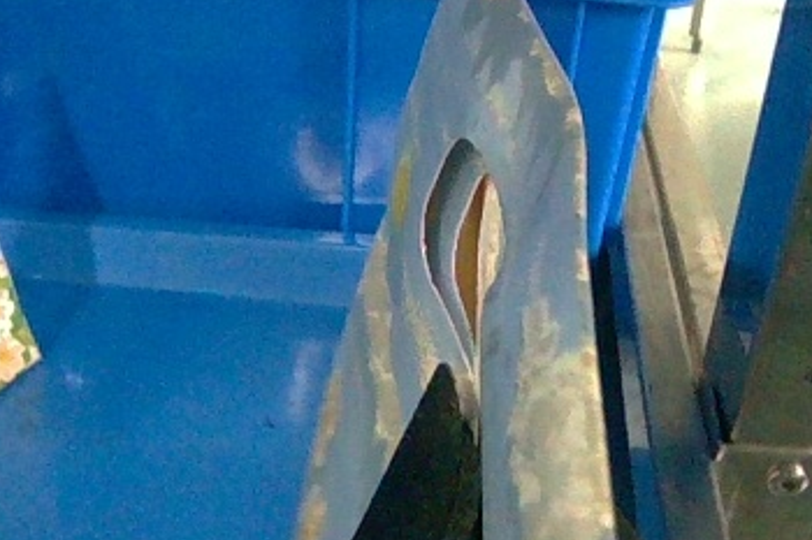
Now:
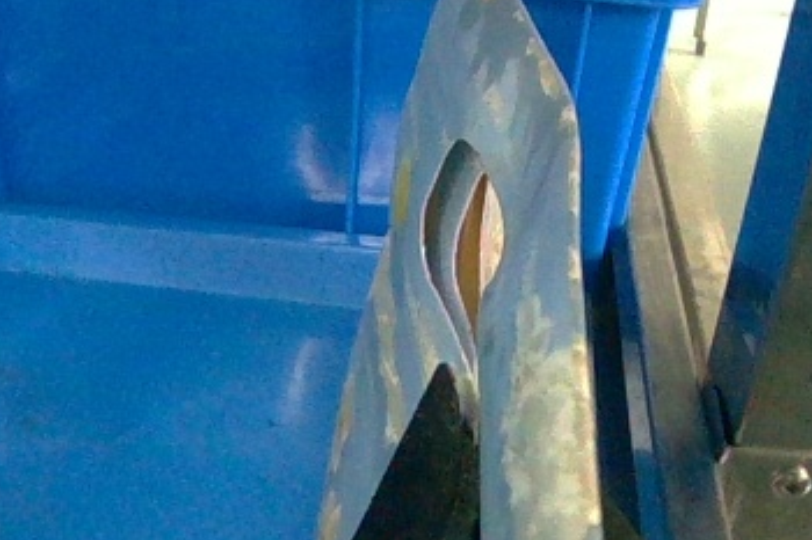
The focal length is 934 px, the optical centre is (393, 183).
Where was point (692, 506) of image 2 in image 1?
[688, 503]
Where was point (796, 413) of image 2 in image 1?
[792, 410]
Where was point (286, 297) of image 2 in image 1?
[282, 298]
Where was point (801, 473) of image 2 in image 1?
[797, 470]
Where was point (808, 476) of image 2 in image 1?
[804, 472]
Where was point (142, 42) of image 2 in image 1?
[136, 45]
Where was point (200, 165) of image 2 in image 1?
[195, 167]
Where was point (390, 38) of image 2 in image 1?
[384, 38]
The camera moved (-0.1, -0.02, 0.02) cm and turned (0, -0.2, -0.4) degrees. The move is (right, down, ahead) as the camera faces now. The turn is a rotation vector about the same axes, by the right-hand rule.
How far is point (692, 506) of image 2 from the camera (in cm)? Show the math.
Match in image 1: (688, 503)
Lens distortion: small
Corrected for the turn = (688, 503) rotated by (0, 0.2, 0.4) degrees = (689, 505)
Disparity in x = 689 − 692 = -3 px, too small to triangulate
Depth ≈ 31.6 cm
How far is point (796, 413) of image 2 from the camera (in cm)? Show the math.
Match in image 1: (792, 410)
Lens distortion: small
Corrected for the turn = (792, 410) rotated by (0, 0.2, 0.4) degrees = (794, 413)
Disparity in x = 794 − 796 = -2 px, too small to triangulate
Depth ≈ 31.2 cm
